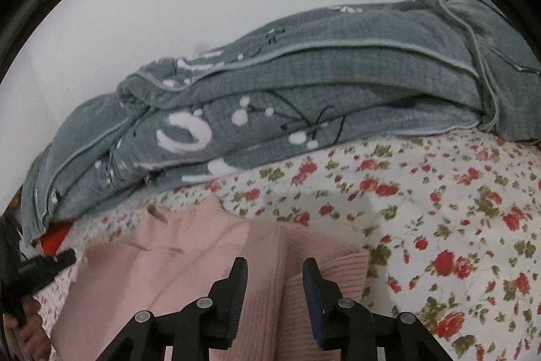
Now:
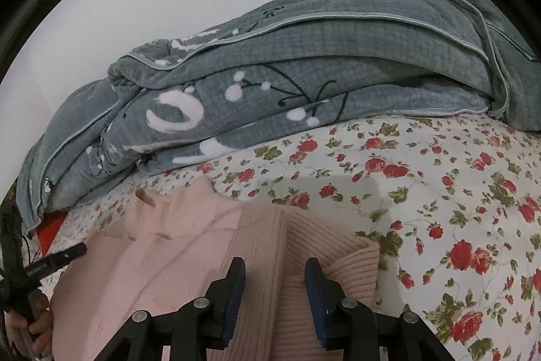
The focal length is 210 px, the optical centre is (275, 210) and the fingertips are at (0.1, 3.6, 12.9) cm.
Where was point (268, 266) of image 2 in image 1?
[271, 274]
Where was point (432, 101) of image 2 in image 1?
[424, 121]
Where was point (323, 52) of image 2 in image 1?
[322, 80]
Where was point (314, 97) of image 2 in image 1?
[314, 121]
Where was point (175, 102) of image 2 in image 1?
[185, 124]
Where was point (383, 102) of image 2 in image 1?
[378, 125]
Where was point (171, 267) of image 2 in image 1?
[180, 280]
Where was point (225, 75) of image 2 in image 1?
[231, 100]
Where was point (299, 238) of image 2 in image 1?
[301, 252]
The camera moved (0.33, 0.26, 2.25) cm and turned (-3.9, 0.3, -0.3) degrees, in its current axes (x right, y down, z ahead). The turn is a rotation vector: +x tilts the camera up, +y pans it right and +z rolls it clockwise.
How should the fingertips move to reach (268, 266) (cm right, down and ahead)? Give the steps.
Same point in image 1: (271, 274)
Lens distortion: small
With the camera's turn undone = (271, 274) rotated by (3.9, -0.3, 0.3) degrees = (270, 259)
Parallax in y = 259 - 266 = -7 px, too small to triangulate
Depth by eye ≈ 10.9 cm
Right of the camera = (x - centre x) * depth / focal length = (268 - 275) * 10.9 / 210 = -0.4 cm
Down from the camera = (y - centre y) * depth / focal length = (266 - 210) * 10.9 / 210 = 2.9 cm
From the fingertips = (right, down, depth) - fingertips = (-0.4, 2.9, 10.9) - (0.1, 3.6, 12.9) = (-0.5, -0.7, -2.0) cm
If I closed now, would that point be between the fingertips? maybe
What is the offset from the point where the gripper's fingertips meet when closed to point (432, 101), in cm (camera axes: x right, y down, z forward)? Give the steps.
Same point in image 1: (424, 121)
Lens distortion: too large to triangulate
Depth by eye ≈ 17.3 cm
Right of the camera ≈ 19.0 cm
Down from the camera ≈ -13.2 cm
From the fingertips = (right, down, depth) - fingertips = (19.0, -13.2, 17.3) - (0.1, 3.6, 12.9) = (18.9, -16.8, 4.4) cm
If I closed now, would that point be between the fingertips? no
